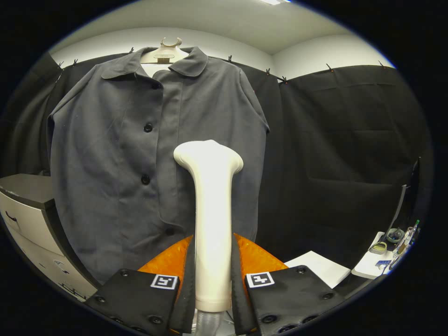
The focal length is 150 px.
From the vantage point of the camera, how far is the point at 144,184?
223 millimetres

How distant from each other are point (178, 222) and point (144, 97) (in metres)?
0.27

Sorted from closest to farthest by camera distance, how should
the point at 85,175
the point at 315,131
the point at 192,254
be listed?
the point at 192,254, the point at 85,175, the point at 315,131

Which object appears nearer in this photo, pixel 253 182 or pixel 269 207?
pixel 253 182

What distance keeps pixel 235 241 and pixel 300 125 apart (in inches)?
50.87

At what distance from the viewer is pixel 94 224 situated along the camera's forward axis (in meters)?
0.17

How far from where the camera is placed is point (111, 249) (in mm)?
180

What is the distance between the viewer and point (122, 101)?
209mm

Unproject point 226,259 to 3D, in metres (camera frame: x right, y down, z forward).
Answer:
(0.003, 0.079, 0.096)

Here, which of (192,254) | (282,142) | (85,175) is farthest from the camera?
(282,142)

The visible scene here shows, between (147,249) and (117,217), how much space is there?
0.09 metres

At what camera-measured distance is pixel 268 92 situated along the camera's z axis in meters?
1.16

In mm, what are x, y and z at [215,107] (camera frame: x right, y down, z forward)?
(-16, -138, 282)

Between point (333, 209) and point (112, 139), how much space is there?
1233 mm

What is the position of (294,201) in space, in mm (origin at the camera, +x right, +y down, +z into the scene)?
(565, 303, 1111)

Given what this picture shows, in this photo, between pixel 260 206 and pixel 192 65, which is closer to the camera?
pixel 192 65

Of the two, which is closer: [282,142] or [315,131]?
[315,131]

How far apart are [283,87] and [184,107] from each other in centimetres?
146.5

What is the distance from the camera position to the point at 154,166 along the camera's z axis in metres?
0.23

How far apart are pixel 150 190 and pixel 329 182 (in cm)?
111.8

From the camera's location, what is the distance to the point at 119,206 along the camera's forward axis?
0.667ft

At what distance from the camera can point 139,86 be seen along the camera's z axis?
21.8cm

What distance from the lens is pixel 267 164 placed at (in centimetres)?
112.4
